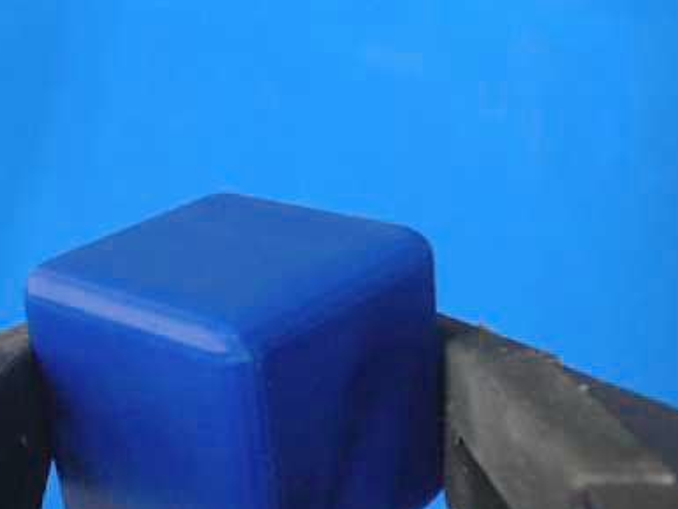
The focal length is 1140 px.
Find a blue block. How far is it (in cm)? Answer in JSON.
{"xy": [236, 349], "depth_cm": 11.2}
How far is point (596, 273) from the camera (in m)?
0.448
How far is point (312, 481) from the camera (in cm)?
12.2
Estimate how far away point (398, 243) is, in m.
0.129
